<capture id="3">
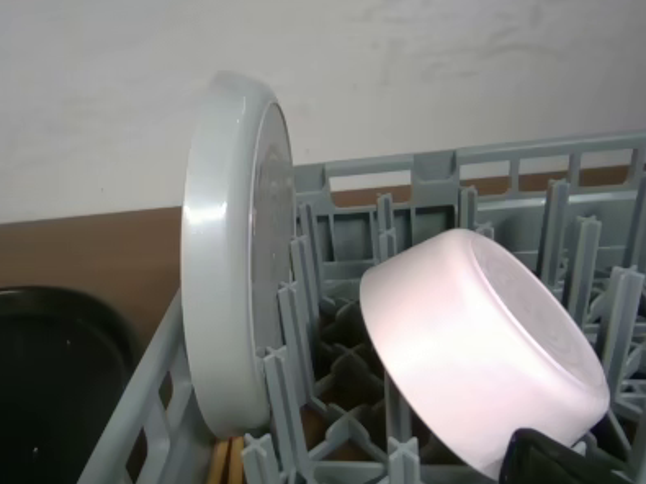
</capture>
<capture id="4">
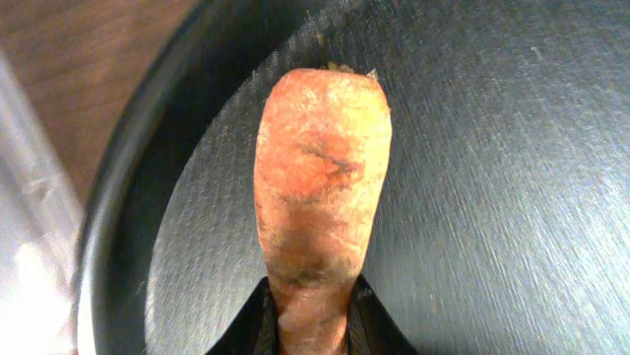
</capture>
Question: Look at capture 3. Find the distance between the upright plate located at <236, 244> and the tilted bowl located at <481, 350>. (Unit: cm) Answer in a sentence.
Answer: Measured in 3D, the distance from the upright plate located at <236, 244> to the tilted bowl located at <481, 350> is 10.5 cm.

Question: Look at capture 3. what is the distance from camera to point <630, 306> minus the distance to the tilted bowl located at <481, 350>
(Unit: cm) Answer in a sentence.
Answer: Point <630, 306> is more remote from the camera than the tilted bowl located at <481, 350> by 7.1 cm.

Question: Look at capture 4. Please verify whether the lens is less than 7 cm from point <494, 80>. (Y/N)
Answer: N

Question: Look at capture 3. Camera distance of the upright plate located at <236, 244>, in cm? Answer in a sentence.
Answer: The photo places the upright plate located at <236, 244> at a depth of 21.0 cm.

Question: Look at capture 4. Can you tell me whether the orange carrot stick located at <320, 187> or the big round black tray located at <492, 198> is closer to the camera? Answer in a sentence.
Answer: Of the two, the orange carrot stick located at <320, 187> and the big round black tray located at <492, 198>, the one nearest the camera is the orange carrot stick.

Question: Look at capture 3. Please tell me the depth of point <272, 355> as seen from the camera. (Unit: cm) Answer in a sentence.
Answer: The estimated depth of point <272, 355> from the camera is 23.7 cm.

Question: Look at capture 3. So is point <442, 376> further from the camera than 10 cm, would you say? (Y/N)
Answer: Y

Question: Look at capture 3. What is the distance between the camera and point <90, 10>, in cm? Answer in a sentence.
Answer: Measured from the camera, point <90, 10> is 55.8 cm away.

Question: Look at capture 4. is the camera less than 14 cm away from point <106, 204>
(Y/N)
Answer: Y

